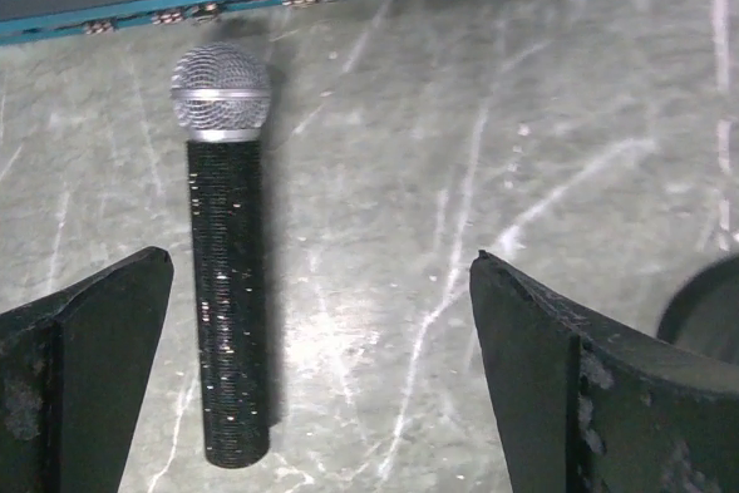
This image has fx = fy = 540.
> Sideways, where's the microphone near (222, 98) compared to the fingertips in metres? Just the number. Count right as positive.
-0.052
